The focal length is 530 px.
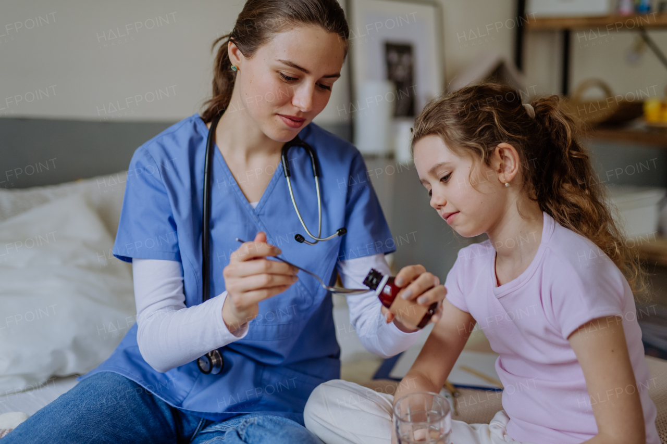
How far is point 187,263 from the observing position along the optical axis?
106cm

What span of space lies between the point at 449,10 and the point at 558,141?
2.08m

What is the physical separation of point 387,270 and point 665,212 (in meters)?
2.18

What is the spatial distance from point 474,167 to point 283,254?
0.43 metres

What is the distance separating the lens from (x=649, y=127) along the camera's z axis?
278 centimetres

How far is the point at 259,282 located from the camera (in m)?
0.80

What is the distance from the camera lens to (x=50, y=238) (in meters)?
1.37

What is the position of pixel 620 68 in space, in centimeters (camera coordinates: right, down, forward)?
(185, -99, 343)

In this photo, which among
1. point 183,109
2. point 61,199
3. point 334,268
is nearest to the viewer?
point 334,268

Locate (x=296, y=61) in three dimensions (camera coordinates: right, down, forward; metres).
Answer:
(-0.07, -0.29, 0.98)

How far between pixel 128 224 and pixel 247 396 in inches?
16.4

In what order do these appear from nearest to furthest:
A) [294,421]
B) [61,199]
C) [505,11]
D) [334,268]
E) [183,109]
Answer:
[294,421]
[334,268]
[61,199]
[183,109]
[505,11]

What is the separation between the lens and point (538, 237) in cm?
94

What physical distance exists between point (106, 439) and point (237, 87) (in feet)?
2.37

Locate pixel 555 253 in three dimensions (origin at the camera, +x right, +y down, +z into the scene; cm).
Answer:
(37, 5, 89)

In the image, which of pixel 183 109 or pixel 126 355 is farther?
pixel 183 109

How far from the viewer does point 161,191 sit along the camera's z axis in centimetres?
108

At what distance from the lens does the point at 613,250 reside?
1004 millimetres

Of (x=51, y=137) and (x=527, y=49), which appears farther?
(x=527, y=49)

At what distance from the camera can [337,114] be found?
2.54 m

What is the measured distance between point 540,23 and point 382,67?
1140mm

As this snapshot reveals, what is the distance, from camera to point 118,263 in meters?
1.44

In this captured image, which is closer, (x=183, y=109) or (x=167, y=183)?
(x=167, y=183)
